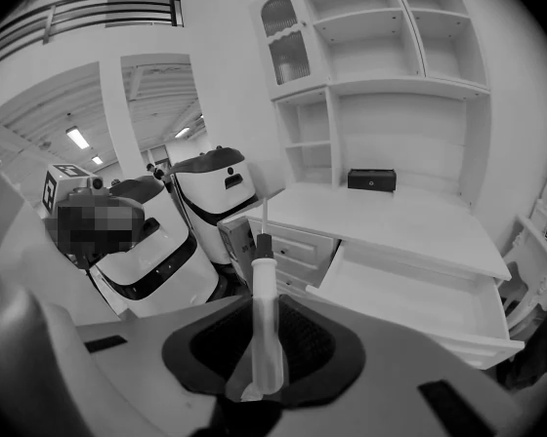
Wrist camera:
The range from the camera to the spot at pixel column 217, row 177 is 36 inches.
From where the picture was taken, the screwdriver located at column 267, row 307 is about 3 inches away.
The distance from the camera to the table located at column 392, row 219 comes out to 17 inches.
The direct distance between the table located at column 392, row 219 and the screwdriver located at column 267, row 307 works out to 21 inches.
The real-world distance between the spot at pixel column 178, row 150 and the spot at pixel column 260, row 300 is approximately 260 inches.
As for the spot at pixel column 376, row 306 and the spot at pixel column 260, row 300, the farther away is the spot at pixel column 376, row 306.
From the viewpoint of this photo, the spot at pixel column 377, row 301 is 13 inches away.
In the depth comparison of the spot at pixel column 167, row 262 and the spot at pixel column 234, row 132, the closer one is the spot at pixel column 167, row 262.
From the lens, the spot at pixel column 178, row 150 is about 192 inches away.
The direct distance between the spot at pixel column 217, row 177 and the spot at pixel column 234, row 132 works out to 24 inches.
